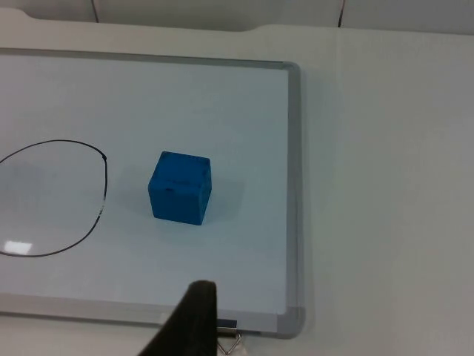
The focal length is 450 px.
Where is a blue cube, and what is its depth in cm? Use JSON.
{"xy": [180, 185], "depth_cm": 42.6}
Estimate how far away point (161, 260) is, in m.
0.434
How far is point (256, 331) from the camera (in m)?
0.392
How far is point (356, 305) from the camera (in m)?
0.409
